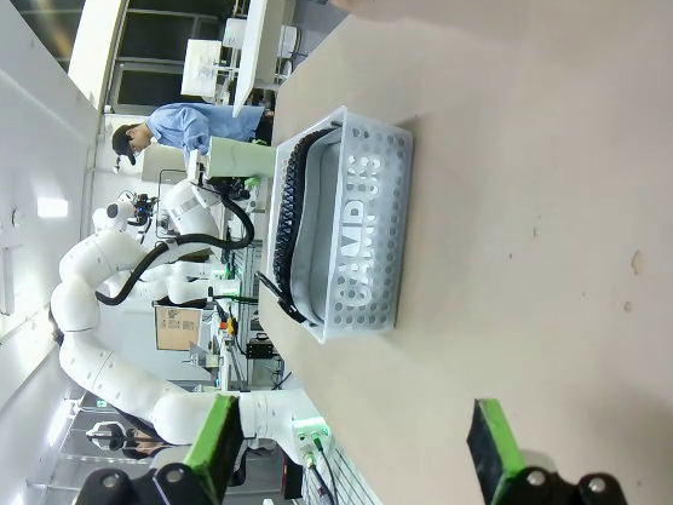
depth to the surface at <530, 477>: 0.087 meters
the surface at <245, 314> z-depth: 2.064 meters
the surface at <401, 240> camera range: 0.415 meters
the surface at <15, 240> depth (from camera): 2.981 meters
the surface at <504, 501> z distance from camera: 0.081 meters
farther object (the surface at <621, 442> | the surface at <453, 322>): the surface at <453, 322>
